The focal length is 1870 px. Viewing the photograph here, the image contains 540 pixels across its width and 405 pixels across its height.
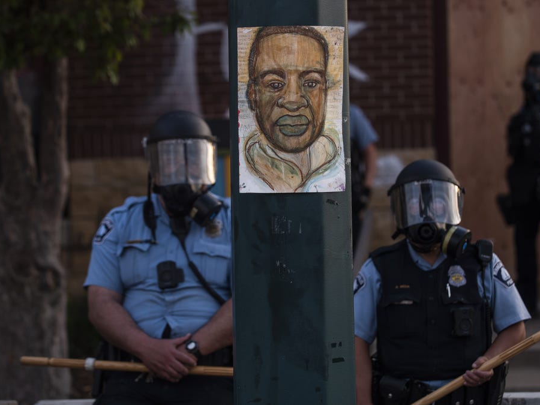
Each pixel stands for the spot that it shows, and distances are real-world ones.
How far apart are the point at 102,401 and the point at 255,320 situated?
285cm

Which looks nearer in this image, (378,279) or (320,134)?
(320,134)

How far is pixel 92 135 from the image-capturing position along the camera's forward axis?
15.9 metres

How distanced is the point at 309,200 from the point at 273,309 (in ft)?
0.98

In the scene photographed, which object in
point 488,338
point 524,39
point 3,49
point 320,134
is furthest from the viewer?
point 524,39

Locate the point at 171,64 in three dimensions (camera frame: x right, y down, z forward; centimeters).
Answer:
(-83, -117, 1578)

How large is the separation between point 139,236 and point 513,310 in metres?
1.71

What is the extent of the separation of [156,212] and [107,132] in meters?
7.72

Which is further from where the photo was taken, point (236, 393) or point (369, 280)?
point (369, 280)

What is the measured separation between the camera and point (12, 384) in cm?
1174

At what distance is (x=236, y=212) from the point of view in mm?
4842

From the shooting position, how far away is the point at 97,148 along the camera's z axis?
16.0m

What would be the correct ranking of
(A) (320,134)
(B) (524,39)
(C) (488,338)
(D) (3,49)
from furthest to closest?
(B) (524,39) > (D) (3,49) > (C) (488,338) > (A) (320,134)

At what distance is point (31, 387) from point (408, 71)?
16.6 feet

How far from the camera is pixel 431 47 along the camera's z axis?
1542 centimetres

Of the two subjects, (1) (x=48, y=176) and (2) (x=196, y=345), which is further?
(1) (x=48, y=176)

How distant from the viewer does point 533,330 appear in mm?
12895

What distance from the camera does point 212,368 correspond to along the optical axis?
7407 millimetres

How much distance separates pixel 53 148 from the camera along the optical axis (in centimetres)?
1182

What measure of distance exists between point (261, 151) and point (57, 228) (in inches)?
286

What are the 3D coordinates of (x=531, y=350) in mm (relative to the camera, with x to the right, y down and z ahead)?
(1709, 966, 12186)

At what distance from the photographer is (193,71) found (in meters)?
15.8

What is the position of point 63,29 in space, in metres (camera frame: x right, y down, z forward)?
(-1.16, -0.97, 10.46)
